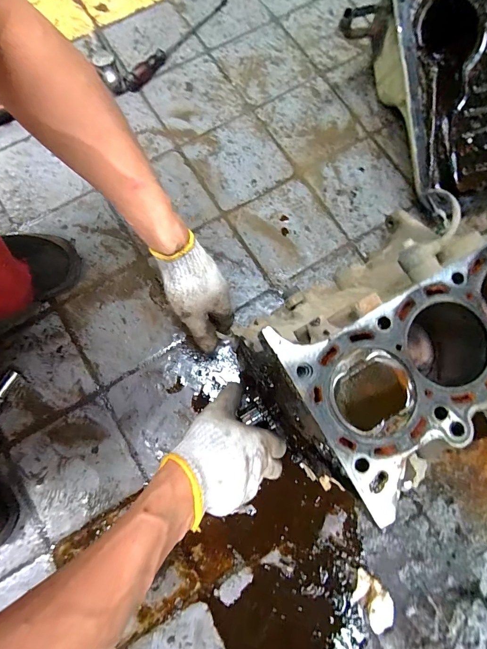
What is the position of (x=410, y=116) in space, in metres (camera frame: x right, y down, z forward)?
(0.248, -0.311, 0.536)

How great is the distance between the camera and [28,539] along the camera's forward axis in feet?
1.418

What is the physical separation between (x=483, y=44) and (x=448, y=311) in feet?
1.462

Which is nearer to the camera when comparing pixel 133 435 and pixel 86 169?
pixel 86 169

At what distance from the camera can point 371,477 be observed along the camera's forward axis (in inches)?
9.93

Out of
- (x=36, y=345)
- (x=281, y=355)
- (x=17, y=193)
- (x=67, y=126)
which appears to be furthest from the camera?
(x=17, y=193)

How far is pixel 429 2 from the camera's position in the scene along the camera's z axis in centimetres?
54.5

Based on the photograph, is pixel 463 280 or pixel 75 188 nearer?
pixel 463 280

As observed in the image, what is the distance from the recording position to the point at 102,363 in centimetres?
50.3

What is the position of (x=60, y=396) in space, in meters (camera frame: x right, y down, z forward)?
(-0.272, 0.108, 0.483)

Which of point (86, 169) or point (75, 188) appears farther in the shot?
point (75, 188)

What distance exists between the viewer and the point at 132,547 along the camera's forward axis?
251 millimetres

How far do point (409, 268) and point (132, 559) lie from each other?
33.6 centimetres

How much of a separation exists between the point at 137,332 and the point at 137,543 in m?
0.319

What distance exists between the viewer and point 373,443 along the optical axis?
0.258 m

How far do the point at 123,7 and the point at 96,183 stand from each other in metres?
0.582

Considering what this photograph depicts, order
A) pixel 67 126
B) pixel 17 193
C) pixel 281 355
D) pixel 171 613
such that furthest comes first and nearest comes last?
pixel 17 193, pixel 171 613, pixel 67 126, pixel 281 355

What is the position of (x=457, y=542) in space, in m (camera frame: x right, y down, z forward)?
(0.291, 0.301, 0.463)

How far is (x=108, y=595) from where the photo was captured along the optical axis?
228mm

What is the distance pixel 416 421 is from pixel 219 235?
0.414 metres

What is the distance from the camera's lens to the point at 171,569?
1.433ft

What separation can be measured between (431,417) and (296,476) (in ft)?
0.855

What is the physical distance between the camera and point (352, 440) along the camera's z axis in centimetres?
25.7
